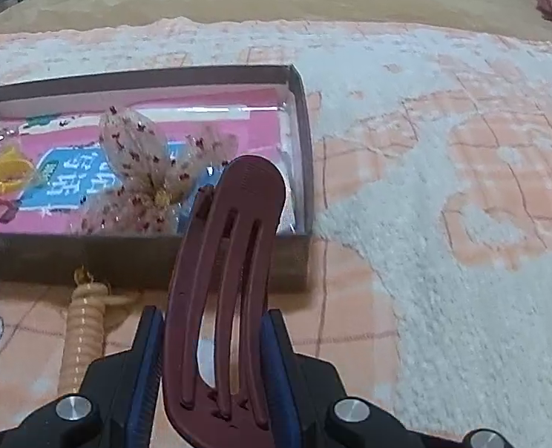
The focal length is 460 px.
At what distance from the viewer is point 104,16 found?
76.4 centimetres

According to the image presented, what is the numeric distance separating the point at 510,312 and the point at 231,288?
0.15 metres

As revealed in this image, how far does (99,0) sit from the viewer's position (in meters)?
0.95

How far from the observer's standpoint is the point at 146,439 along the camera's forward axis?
0.259 ft

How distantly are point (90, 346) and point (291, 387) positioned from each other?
131 mm

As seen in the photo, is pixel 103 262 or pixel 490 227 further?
pixel 490 227

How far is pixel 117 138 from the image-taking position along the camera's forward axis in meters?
0.25

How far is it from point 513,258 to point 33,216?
302 millimetres

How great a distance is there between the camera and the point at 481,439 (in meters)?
0.07

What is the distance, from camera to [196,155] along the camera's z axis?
25.3 centimetres

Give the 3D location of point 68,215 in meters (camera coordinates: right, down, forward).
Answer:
(-0.134, -0.005, 0.275)

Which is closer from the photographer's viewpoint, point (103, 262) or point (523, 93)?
point (103, 262)

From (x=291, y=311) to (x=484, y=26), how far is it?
701mm

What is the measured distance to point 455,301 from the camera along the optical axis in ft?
0.70

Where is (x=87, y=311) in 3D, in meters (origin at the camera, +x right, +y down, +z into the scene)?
(-0.087, 0.042, 0.198)

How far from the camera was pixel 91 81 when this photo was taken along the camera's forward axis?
1.274 ft

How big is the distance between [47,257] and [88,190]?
9.0cm

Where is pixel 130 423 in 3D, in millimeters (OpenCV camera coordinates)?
(-26, 37, 76)

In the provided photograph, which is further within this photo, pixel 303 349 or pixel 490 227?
pixel 490 227

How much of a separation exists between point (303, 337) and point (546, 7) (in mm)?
1019

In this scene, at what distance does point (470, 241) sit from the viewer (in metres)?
0.25

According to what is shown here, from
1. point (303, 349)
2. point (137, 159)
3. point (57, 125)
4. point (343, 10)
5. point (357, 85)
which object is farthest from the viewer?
point (343, 10)

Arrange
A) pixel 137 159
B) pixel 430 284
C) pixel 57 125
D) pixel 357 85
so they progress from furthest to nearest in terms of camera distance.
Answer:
pixel 357 85 > pixel 57 125 > pixel 137 159 > pixel 430 284
